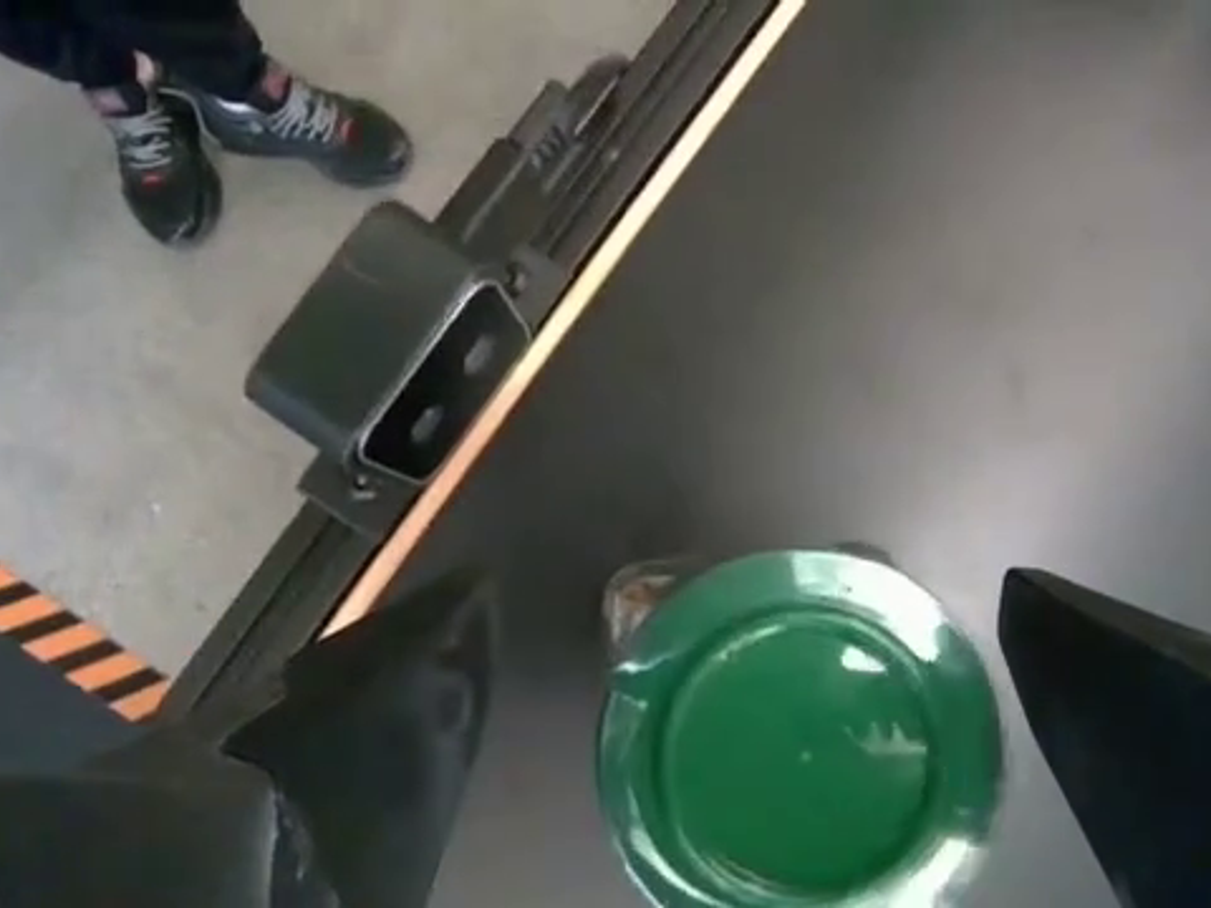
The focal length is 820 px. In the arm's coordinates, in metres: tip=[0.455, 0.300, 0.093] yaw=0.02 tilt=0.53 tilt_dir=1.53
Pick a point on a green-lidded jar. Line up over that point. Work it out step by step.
Green-lidded jar: pixel (803, 730)
Where the gripper would land: (755, 597)
Offset right in the picture ≈ 0.002 m
Offset up in the picture ≈ -0.013 m
Picture right, in the arm's axes = (cos(yaw), sin(yaw)) = (cos(0.02), sin(0.02)) = (1.000, 0.020)
Picture up, in the arm's axes = (-sin(yaw), cos(yaw)) = (-0.020, 1.000)
Move = offset right × picture right + offset up × picture up = 0.002 × (1.000, 0.020) + (-0.013) × (-0.020, 1.000) = (0.002, -0.013) m
New position = tip + move = (0.455, 0.300) + (0.002, -0.013) = (0.457, 0.287) m
Length of the move = √(0.002² + (-0.013)²) = 0.013 m
Already lined up (within 0.02 m)? 0.013 < 0.02, so yes
